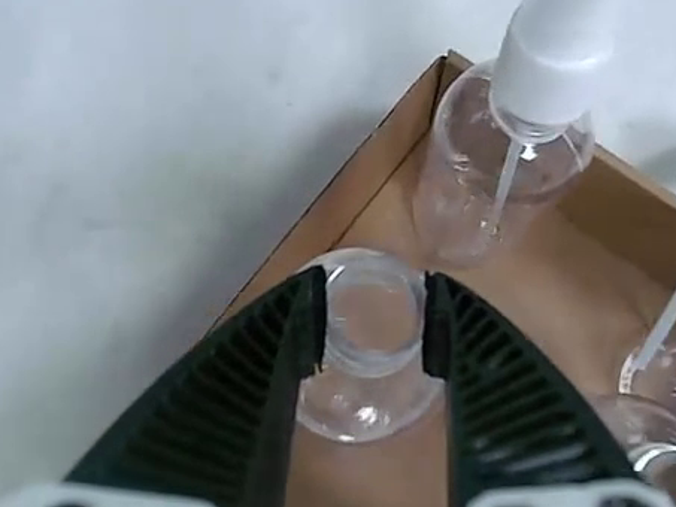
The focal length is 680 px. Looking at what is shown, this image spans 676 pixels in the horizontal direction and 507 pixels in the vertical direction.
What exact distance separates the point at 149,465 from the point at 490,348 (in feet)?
0.183

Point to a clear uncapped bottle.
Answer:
(360, 385)

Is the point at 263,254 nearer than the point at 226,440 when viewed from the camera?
No

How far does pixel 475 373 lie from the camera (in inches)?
4.21

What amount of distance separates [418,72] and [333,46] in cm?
3.9

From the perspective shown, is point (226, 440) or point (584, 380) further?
point (584, 380)

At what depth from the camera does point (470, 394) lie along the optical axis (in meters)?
0.103

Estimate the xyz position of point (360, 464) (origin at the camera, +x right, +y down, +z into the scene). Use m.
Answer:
(0.008, 0.073, 0.239)

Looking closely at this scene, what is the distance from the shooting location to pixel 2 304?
0.264 m

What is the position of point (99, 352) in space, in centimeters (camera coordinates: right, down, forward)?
(-8.7, 3.6, 25.7)

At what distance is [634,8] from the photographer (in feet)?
0.952

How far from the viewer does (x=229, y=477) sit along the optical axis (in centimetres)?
8.9

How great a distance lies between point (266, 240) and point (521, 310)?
10.1 centimetres

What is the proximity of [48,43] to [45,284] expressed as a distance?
0.354ft

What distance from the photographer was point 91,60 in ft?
0.963

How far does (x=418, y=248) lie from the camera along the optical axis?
260 millimetres

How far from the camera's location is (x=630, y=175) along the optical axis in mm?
207

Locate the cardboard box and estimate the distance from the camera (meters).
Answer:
(354, 193), 0.243 meters
